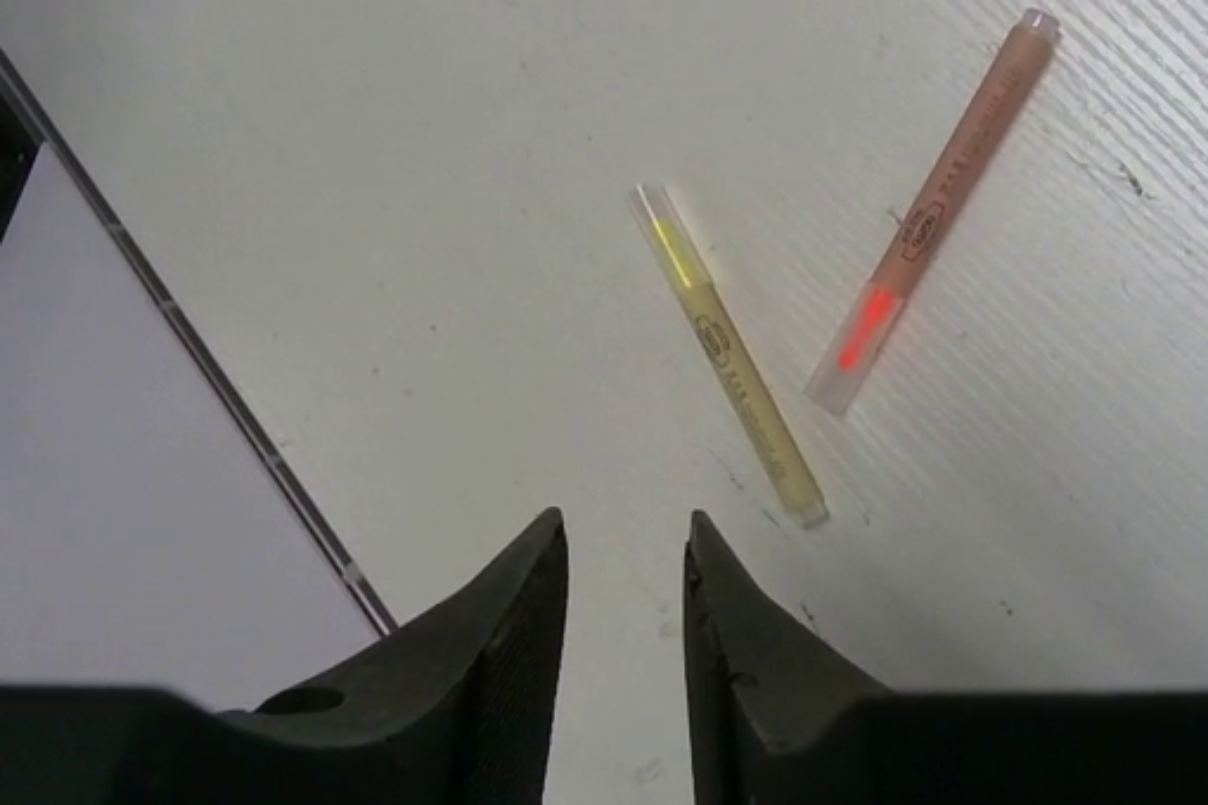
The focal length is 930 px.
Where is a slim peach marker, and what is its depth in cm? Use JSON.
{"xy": [1024, 58], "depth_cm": 24.0}
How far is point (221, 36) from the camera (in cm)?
39.4
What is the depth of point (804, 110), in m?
0.276
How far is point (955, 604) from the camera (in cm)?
26.8
